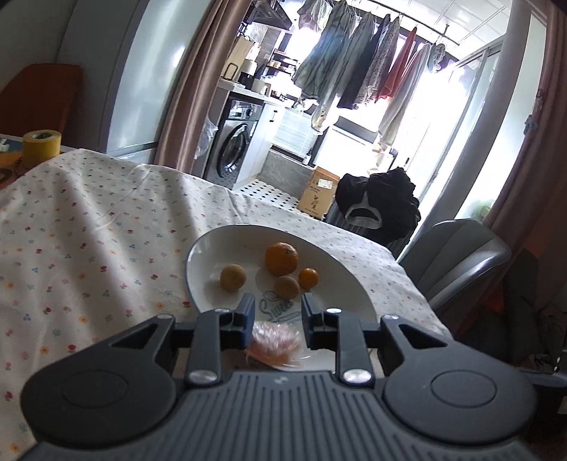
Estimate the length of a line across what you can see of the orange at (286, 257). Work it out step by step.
Real span ≈ 3.8 cm
Endpoints: (265, 261), (298, 256)
Span in pixels = √((298 - 265)² + (261 - 256)²) = 33 px
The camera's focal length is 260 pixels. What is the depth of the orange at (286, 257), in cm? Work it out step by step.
Depth = focal length × real span / span in pixels = 260 × 3.8 / 33 = 29.9 cm
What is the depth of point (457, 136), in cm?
121.7
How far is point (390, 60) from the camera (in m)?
1.568
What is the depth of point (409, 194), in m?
1.153
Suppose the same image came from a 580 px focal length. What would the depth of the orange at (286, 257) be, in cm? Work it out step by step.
Depth = focal length × real span / span in pixels = 580 × 3.8 / 33 = 66.8 cm
